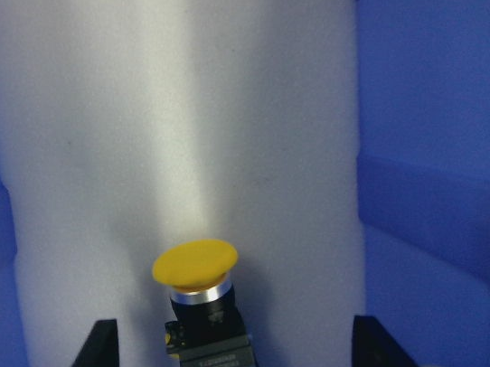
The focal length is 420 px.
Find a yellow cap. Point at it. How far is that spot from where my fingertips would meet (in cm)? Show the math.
Where the fingertips would meet: pixel (234, 334), depth ≈ 16.0 cm
Yellow cap: pixel (193, 266), depth ≈ 18.6 cm
Ahead = object depth - fingertip depth = 18.6 - 16.0 = 2.6 cm
Right of the fingertips ≈ -1.6 cm
Down from the fingertips ≈ -2.0 cm
Total distance = √(ahead² + right² + down²) = √(2.6² + (-1.6)² + (-2.0)²) = 3.6 cm
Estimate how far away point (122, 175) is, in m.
0.20
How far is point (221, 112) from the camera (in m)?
0.20
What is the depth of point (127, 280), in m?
0.21
